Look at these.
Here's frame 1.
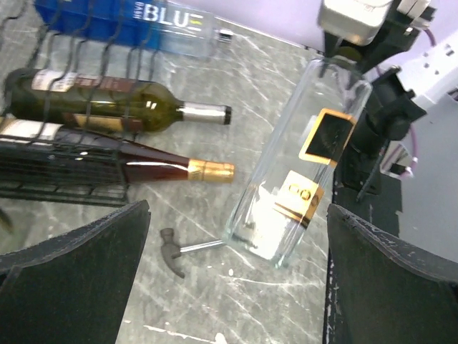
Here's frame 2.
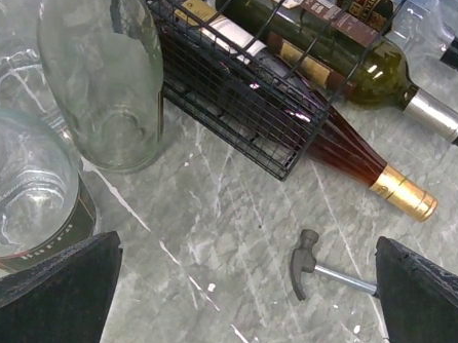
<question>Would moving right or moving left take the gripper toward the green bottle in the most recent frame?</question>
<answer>Right</answer>
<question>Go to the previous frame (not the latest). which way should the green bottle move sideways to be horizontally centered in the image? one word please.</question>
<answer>Right</answer>
